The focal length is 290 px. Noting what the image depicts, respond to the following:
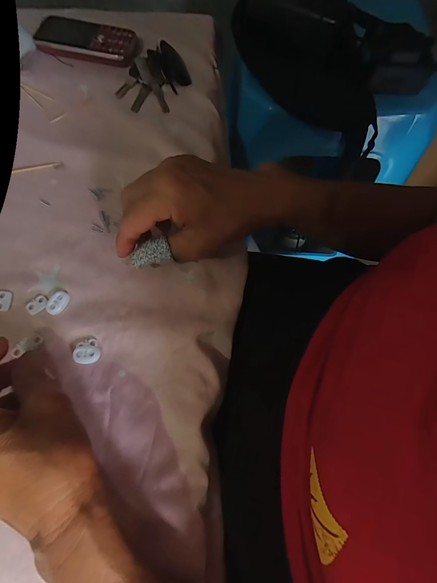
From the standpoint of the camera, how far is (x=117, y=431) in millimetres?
237

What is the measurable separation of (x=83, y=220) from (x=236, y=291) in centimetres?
17.0

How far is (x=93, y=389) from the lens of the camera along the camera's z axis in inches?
9.75

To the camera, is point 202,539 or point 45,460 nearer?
point 45,460

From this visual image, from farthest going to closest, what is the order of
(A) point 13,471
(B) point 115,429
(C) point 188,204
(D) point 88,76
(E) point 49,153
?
(D) point 88,76, (E) point 49,153, (B) point 115,429, (C) point 188,204, (A) point 13,471

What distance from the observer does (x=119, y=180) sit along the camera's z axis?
1.023 feet

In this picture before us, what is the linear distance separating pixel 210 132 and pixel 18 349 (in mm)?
298

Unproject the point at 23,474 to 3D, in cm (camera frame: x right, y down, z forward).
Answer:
(-10.7, 10.1, 16.2)

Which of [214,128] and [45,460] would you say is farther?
[214,128]

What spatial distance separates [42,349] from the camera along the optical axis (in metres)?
0.254

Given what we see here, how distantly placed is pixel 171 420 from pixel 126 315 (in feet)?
0.322

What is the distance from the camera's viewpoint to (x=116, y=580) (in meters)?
0.158

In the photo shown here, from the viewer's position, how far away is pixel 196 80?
0.362 metres

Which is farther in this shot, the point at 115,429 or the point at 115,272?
the point at 115,272

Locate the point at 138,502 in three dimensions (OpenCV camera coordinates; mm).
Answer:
(-60, 158, 220)

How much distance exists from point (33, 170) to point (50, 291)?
0.466 feet

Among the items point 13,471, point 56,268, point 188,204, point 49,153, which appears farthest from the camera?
point 49,153

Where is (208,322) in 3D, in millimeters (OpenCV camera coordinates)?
(-9, 27, 262)

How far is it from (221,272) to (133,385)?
0.130 m

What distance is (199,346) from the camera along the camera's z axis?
0.256 m

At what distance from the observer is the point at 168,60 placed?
1.157 feet

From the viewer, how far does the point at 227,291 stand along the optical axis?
28.1cm

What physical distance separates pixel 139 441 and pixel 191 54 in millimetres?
448
